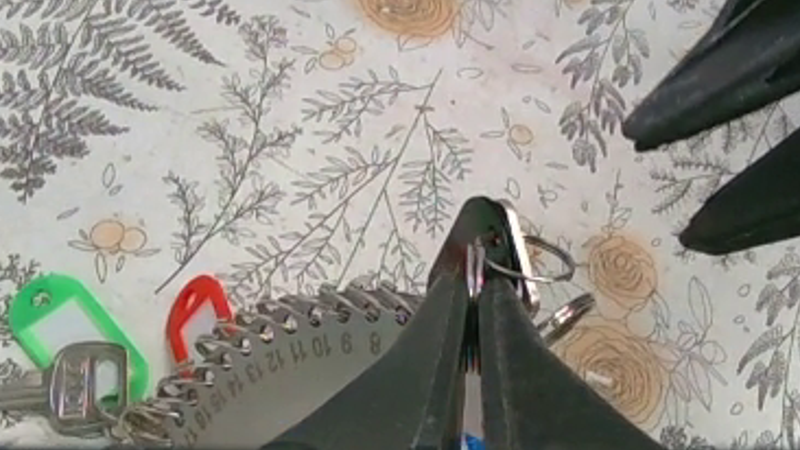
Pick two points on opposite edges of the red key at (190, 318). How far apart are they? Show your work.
True size ≈ 2.1 cm
Endpoints: (168, 340), (222, 289)
Size in pixels = sqrt((222 - 168)^2 + (340 - 289)^2) = 74 px
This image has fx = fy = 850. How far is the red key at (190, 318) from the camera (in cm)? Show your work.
Distance = focal length * true size / size in pixels = 850 * 2.1 / 74 = 24.1 cm
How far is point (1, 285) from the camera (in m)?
0.242
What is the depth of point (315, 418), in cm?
8.6
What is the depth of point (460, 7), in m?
0.355
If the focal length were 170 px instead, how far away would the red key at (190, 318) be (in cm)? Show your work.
Distance = focal length * true size / size in pixels = 170 * 2.1 / 74 = 4.8 cm
